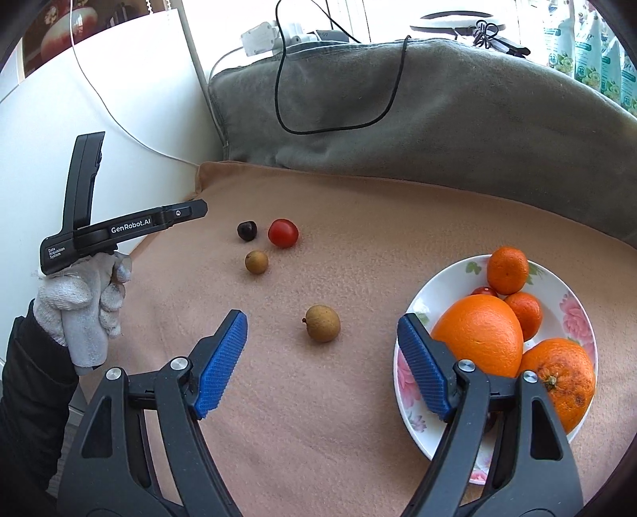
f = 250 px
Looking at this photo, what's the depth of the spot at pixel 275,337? 20.0 cm
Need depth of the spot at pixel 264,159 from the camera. 40.6 cm
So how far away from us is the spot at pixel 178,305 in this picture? 24.3 cm
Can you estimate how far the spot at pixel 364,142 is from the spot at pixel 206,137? 32.0 cm
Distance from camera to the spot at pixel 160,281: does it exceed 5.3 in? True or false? true
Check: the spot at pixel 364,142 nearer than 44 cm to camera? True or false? true
